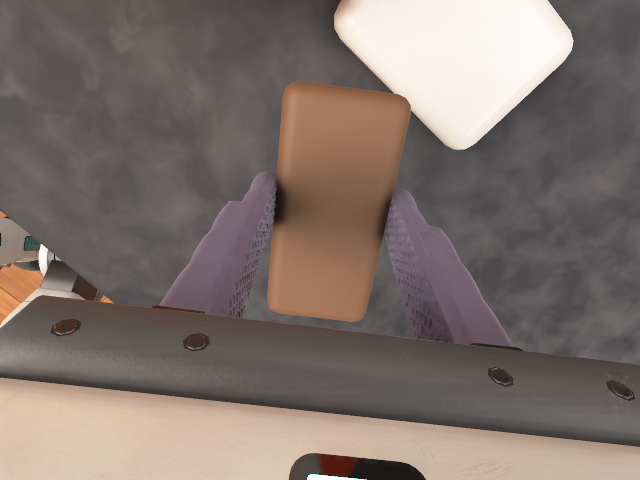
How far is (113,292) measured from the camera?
0.447 meters

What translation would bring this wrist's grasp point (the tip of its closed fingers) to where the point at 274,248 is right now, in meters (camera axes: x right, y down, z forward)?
(-0.031, 0.025, -0.001)

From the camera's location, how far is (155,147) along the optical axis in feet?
1.196

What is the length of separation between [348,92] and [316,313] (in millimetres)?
121

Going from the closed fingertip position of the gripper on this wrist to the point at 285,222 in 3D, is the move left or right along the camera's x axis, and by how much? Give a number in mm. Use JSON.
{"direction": "left", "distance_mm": 24}

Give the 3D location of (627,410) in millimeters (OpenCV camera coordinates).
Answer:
(57, 31, 70)

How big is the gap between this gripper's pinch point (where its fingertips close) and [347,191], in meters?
0.021

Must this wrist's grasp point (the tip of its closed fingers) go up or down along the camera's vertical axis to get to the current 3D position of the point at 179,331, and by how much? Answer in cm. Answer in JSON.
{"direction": "down", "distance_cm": 3.8}

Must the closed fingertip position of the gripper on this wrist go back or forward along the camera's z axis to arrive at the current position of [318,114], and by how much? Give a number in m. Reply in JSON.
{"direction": "back", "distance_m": 0.036}

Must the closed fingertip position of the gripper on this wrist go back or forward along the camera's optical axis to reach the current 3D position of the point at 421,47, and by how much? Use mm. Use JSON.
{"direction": "forward", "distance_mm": 80}

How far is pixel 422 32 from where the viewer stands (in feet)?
0.927

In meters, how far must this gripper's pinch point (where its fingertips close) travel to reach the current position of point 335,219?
0.016

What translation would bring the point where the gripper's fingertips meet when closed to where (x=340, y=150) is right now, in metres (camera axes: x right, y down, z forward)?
(0.003, -0.021, -0.029)

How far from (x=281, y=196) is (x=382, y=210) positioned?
0.051 meters

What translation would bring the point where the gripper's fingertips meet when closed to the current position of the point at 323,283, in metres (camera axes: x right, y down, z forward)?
(-0.004, 0.045, 0.005)

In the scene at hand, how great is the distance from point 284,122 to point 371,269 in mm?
90

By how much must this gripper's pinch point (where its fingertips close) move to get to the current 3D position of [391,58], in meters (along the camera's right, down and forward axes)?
(0.048, -0.118, 0.084)

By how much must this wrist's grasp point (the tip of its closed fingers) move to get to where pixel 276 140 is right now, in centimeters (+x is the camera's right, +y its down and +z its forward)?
(-4.7, -7.3, 15.1)

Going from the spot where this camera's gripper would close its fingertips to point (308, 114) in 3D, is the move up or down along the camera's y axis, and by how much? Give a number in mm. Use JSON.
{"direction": "up", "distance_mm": 36}

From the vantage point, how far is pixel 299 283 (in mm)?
213
